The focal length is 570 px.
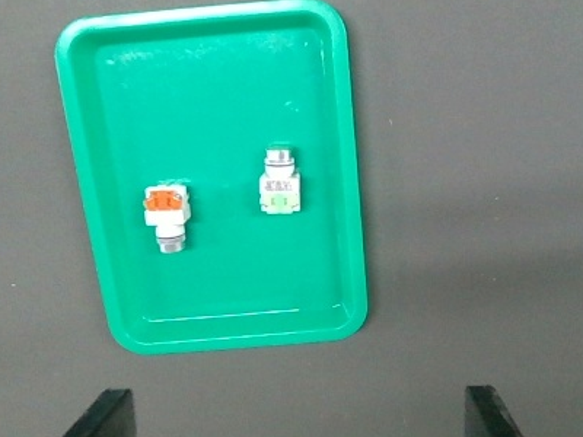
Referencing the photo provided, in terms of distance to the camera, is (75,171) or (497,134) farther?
(75,171)

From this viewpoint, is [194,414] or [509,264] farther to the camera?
[194,414]

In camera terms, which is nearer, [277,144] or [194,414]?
[277,144]

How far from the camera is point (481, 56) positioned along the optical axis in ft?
1.700

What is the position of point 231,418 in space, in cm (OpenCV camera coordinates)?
(-6.6, 22.4, 64.0)

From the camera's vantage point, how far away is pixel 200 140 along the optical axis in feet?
1.838

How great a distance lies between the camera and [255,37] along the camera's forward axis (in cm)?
52.9

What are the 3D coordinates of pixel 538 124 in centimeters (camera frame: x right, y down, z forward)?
(24.1, -9.2, 53.1)

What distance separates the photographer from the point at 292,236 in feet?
1.896

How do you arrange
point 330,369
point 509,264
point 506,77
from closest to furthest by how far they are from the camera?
point 506,77
point 509,264
point 330,369

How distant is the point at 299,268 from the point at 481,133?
8.96 inches

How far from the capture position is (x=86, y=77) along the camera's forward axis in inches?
21.21

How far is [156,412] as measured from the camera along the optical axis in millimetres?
645

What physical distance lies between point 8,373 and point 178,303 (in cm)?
21.1

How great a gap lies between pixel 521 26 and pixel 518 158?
0.408 ft

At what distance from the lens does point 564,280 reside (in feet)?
1.870

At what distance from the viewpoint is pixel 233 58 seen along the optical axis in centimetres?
53.7

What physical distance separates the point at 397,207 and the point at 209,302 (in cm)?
22.0

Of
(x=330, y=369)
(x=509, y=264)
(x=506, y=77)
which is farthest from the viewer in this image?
(x=330, y=369)

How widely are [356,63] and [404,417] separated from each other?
1.271ft

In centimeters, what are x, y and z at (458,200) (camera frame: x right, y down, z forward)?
(16.8, -1.8, 55.6)

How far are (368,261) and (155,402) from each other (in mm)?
286

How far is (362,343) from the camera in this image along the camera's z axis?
0.605 meters
